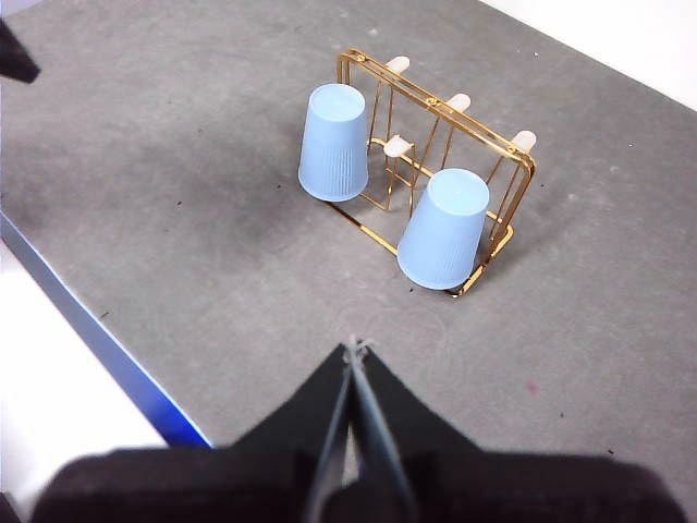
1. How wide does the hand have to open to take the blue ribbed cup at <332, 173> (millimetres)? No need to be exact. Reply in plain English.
It measures about 67 millimeters.
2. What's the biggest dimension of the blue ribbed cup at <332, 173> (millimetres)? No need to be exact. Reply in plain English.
It measures roughly 128 millimeters.
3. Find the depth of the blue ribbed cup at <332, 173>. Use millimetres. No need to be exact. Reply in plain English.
The camera is 530 millimeters from the blue ribbed cup at <332, 173>.
